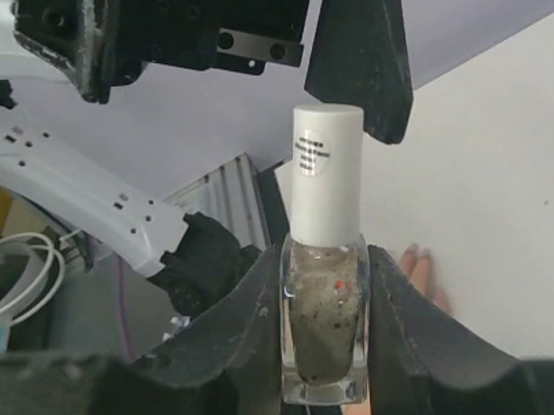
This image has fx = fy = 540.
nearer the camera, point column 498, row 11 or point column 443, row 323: point column 443, row 323
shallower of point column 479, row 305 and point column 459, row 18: point column 479, row 305
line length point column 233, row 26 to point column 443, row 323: 14.0 centimetres
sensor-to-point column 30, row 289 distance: 81.9 centimetres
